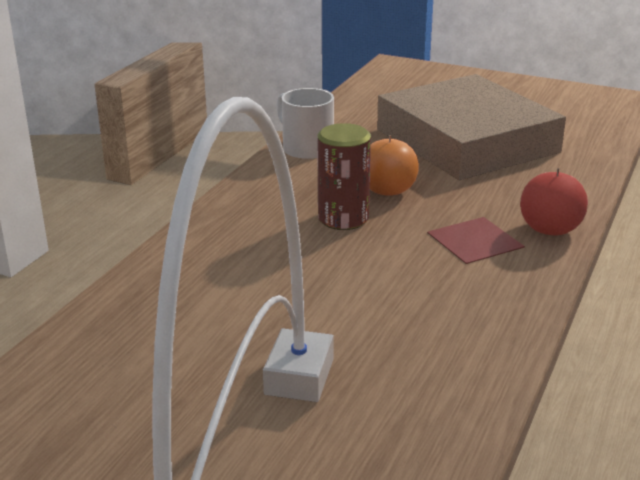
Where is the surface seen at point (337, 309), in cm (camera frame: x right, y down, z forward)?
(1.9, 7.7, 105.5)

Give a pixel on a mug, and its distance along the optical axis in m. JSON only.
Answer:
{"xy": [304, 119], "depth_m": 1.372}

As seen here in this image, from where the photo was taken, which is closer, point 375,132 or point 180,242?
point 180,242

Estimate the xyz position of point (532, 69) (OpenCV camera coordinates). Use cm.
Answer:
(81.7, -65.6, 367.2)

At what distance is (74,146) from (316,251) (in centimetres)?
267.3

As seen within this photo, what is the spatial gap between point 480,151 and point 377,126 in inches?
8.47

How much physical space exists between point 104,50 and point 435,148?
2.492 meters

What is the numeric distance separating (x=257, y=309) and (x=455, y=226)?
0.305 metres

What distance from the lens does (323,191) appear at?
3.919 ft

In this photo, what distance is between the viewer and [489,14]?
11.683 feet

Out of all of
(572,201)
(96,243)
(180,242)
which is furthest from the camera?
(96,243)

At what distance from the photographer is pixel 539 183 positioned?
1169mm

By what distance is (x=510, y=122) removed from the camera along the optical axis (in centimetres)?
136.9

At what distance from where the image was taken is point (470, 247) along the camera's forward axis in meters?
1.169

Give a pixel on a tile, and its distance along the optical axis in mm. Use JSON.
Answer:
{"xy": [475, 240], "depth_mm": 1184}

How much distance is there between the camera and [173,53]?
3.468 meters

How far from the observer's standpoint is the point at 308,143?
4.561ft

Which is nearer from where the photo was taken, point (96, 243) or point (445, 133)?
point (445, 133)

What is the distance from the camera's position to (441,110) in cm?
141.0
